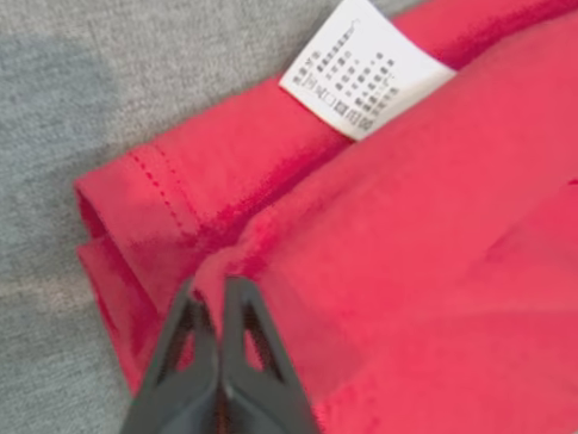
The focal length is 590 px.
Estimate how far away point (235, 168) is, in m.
0.14
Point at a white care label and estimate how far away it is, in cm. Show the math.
Pixel: (362, 73)
Opposite edges: (314, 35), (405, 110)
Span in the image = sqrt((405 - 314)^2 + (110 - 35)^2) = 118 px
Physical span: about 2.9 cm
Distance = focal length * physical span / span in the image = 590 * 2.9 / 118 = 14.5 cm
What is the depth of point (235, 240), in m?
0.14
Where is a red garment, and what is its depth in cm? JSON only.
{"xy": [544, 258], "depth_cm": 16.3}
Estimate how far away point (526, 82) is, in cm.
14.1
